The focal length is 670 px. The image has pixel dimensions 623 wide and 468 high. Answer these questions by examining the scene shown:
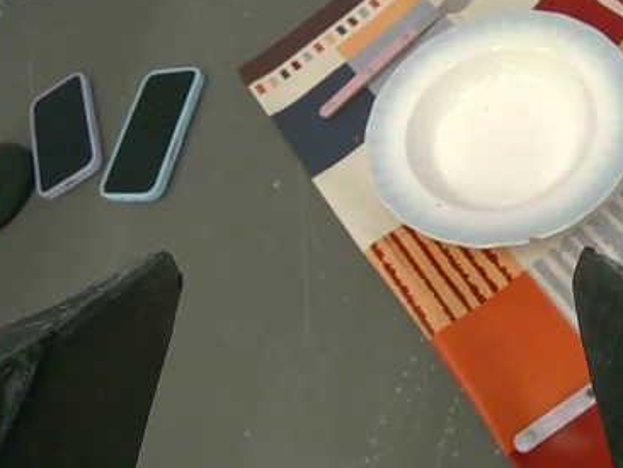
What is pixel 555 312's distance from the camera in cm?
44.4

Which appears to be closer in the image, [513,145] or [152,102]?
[513,145]

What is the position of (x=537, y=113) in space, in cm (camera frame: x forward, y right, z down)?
(49.0, 17.3, -9.2)

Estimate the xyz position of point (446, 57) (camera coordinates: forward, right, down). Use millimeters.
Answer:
(532, 111, -146)

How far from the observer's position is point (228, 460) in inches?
20.41

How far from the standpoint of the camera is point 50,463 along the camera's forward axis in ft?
0.330

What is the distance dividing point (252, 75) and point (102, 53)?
9.20 inches

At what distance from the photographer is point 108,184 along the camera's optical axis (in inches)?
27.08

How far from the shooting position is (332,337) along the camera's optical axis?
0.519 metres

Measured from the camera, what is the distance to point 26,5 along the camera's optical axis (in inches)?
36.57

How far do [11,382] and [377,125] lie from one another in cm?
46.3

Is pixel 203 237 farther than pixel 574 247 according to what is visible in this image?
Yes

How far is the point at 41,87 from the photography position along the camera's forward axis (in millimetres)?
828

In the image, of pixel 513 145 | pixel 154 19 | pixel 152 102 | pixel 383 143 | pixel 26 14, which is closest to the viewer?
pixel 513 145

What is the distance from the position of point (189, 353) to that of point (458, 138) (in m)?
0.281

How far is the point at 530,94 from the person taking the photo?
0.499 meters

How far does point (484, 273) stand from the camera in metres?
0.480

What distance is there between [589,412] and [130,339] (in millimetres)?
359

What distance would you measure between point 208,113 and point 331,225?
8.07 inches

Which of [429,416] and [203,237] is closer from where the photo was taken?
[429,416]

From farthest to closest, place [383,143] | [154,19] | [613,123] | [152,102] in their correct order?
1. [154,19]
2. [152,102]
3. [383,143]
4. [613,123]

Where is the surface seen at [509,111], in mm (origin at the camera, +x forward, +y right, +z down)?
(503, 155, -96)

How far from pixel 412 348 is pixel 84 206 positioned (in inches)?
15.30
